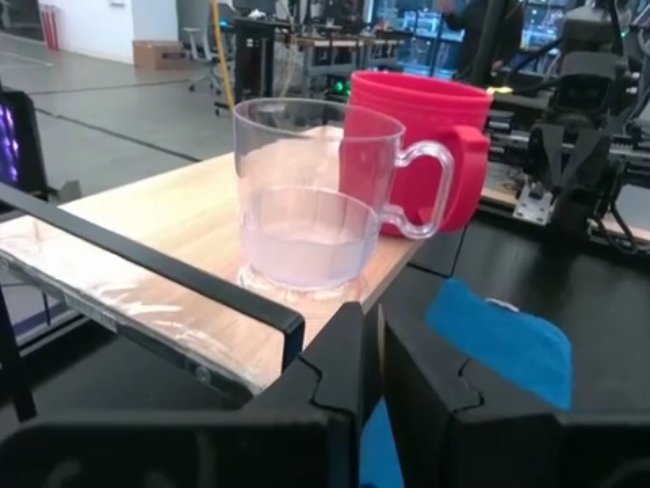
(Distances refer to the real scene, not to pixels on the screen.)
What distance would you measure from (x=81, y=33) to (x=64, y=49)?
1.340ft

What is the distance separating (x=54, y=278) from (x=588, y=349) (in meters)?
0.468

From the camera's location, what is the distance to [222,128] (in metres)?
4.088

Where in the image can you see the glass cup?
(299,197)

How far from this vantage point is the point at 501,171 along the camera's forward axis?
93.7 centimetres

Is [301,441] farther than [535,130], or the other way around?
[535,130]

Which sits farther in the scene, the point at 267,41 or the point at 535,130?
the point at 267,41

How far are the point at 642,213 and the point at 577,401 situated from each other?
0.620 m

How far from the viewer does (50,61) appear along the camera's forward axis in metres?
5.266

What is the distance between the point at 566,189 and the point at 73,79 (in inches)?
217.78

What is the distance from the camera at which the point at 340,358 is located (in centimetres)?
7.4

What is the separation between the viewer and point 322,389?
6.4cm

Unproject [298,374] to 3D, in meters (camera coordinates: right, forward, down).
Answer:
(-0.004, 0.068, 0.020)

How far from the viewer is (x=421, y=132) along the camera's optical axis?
23.5 centimetres

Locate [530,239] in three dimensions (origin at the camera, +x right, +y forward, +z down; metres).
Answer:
(0.311, 0.658, -0.007)

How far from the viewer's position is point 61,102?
165.75 inches

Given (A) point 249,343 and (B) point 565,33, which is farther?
(B) point 565,33

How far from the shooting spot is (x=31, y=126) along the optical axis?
1943 millimetres

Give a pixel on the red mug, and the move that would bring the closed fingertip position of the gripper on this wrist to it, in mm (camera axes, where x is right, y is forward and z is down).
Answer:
(425, 113), offset (42, 124, -90)
